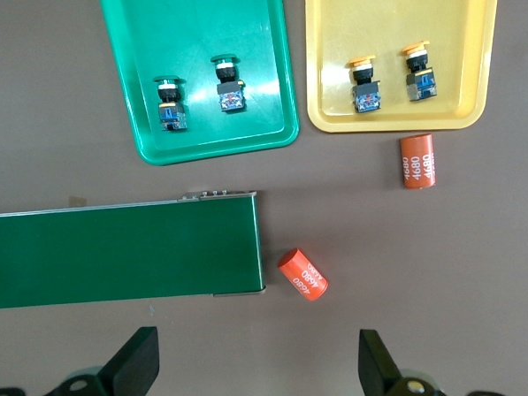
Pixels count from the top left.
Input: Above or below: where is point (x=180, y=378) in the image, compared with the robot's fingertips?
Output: below
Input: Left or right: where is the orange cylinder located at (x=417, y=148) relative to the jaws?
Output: right
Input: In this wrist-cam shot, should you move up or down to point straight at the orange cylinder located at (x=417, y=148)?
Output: up
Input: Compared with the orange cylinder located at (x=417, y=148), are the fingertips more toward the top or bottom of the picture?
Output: bottom
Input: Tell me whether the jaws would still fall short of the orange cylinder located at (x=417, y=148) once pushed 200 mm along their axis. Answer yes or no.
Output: yes
